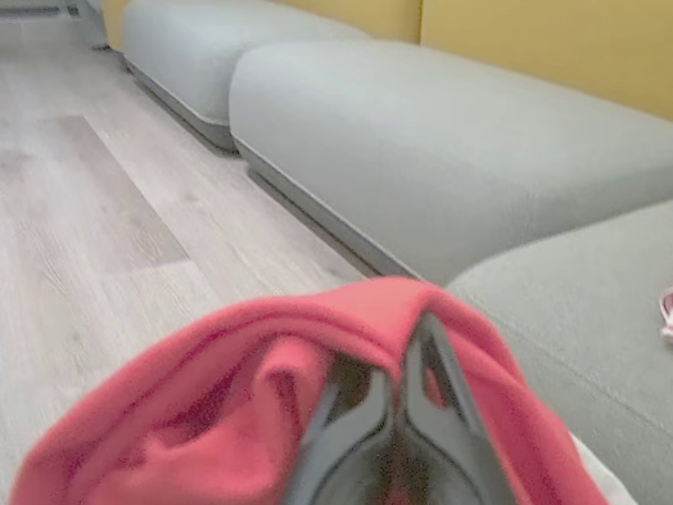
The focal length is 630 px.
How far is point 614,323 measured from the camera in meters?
0.512

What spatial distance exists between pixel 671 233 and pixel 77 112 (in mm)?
2169

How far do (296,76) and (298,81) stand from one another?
27 millimetres

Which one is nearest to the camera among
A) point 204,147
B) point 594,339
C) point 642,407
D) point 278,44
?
point 642,407

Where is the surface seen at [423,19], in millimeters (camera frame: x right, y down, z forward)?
(269, -730, 1951)

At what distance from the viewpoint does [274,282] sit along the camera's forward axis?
1.278 m

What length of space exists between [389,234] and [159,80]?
1.430m

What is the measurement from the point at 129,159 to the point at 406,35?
0.924 metres

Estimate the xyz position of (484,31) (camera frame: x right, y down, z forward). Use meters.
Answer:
(0.405, -0.610, 1.693)

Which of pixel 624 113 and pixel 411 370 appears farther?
pixel 624 113

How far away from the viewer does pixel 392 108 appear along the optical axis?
46.20 inches

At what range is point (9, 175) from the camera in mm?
1770

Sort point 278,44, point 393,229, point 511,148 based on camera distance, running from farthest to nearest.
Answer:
point 278,44 > point 393,229 > point 511,148

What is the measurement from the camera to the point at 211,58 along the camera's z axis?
6.022 ft

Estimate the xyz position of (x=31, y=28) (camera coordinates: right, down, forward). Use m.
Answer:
(-1.580, -1.168, 3.447)

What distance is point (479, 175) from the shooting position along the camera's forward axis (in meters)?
0.944

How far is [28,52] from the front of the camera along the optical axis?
327.2 cm

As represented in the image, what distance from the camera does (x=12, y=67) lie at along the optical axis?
2.938 meters

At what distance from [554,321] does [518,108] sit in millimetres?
704

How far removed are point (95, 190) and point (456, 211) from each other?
1.074 metres

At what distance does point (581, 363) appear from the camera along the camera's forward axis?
19.41 inches

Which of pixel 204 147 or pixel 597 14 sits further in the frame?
pixel 204 147
